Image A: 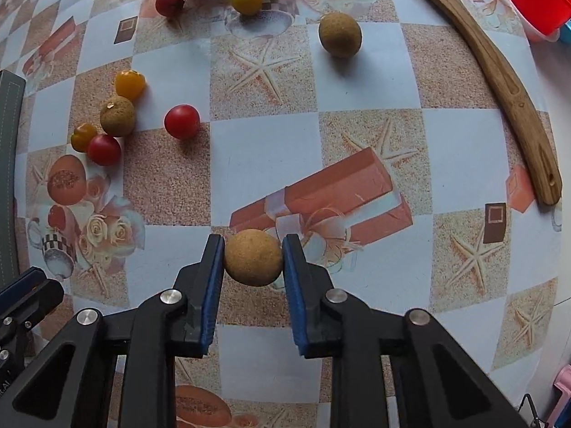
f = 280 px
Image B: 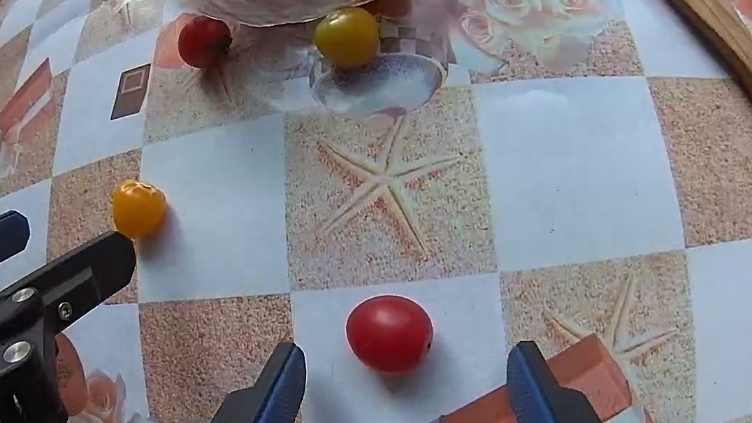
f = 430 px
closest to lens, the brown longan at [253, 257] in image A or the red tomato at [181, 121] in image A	the brown longan
